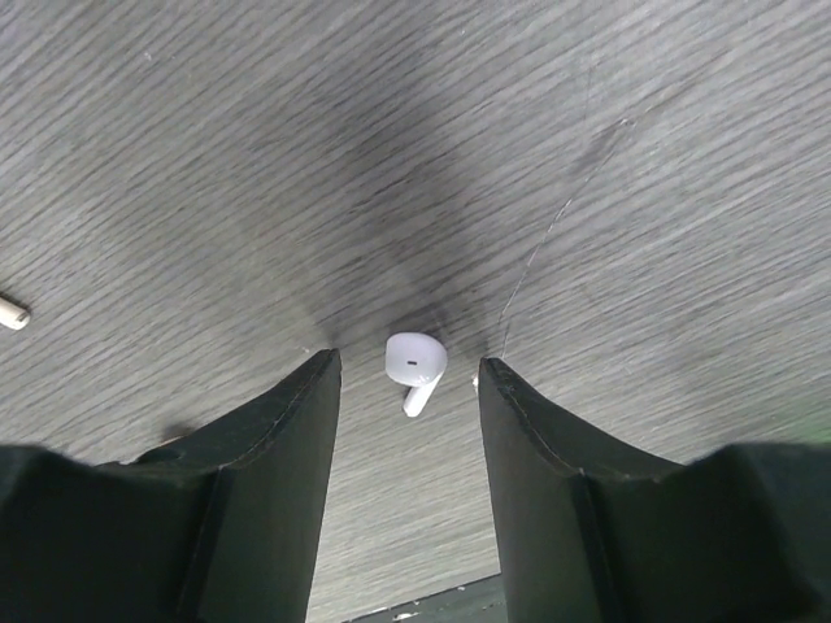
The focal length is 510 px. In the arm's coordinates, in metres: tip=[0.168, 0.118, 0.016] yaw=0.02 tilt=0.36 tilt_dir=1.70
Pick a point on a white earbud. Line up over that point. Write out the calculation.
White earbud: pixel (417, 357)
Spot straight below the gripper: (407, 372)
Offset right in the picture ≈ 0.003 m
Offset up in the picture ≈ 0.008 m
Picture right, in the arm's axes = (cos(yaw), sin(yaw)) = (cos(0.02), sin(0.02)) = (1.000, 0.020)
Picture up, in the arm's axes = (-sin(yaw), cos(yaw)) = (-0.020, 1.000)
Move = offset right · picture right + offset up · picture up = 0.003 · (1.000, 0.020) + 0.008 · (-0.020, 1.000) = (0.003, 0.008) m
New position = tip + move = (0.168, 0.118) + (0.003, 0.008) = (0.171, 0.126) m
Length of the move = √(0.003² + 0.008²) = 0.009 m
Lined up before moving (within 0.02 m)? 0.009 < 0.02, so yes
